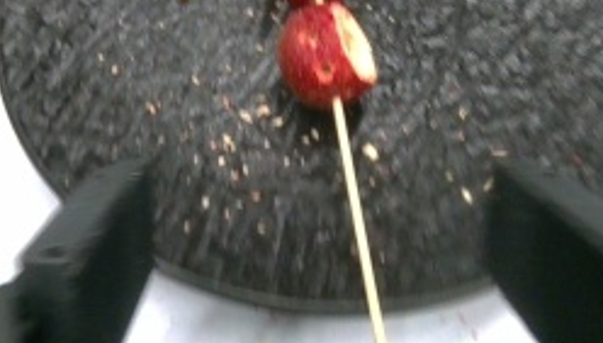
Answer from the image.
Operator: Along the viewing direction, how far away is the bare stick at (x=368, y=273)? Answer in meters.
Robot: The depth is 0.130 meters.
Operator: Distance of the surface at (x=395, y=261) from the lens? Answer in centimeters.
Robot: I'd estimate 13.7 centimeters.
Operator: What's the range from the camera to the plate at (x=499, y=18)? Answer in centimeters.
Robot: The depth is 18.3 centimeters.
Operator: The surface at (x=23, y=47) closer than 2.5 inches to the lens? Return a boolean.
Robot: False
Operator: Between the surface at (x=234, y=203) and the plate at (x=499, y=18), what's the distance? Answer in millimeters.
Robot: About 112 millimeters, straight-line.
